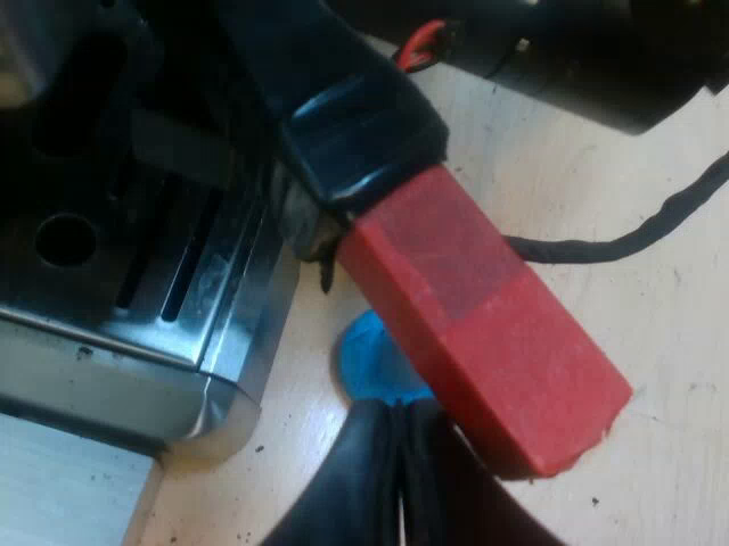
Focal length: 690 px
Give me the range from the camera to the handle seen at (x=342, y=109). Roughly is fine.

Roughly 11 centimetres.

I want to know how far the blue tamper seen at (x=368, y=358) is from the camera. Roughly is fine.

Roughly 28 centimetres.

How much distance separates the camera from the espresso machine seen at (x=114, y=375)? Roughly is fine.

Roughly 22 centimetres.

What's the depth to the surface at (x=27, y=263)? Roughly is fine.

Roughly 23 centimetres.

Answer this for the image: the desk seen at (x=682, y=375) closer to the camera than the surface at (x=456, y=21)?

No.

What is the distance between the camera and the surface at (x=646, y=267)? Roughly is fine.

Roughly 35 centimetres.

